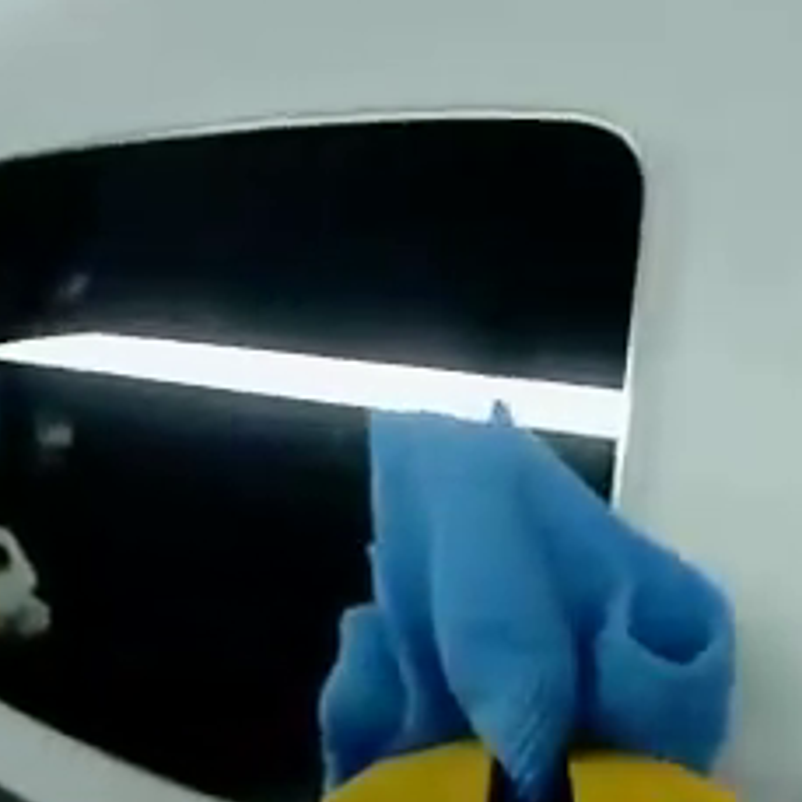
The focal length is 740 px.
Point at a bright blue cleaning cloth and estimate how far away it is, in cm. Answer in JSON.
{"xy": [537, 628], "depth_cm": 10.8}
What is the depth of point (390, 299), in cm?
15.4
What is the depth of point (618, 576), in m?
0.116
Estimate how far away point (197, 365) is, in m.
0.161
